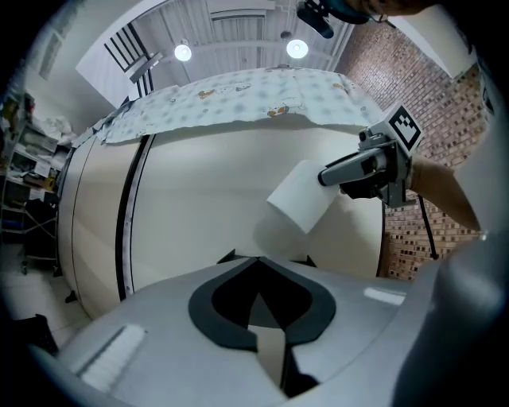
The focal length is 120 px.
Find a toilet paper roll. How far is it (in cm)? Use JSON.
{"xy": [302, 195], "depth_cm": 17.3}
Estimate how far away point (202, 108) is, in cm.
36.5
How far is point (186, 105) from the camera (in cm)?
38.9
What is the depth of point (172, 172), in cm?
36.8
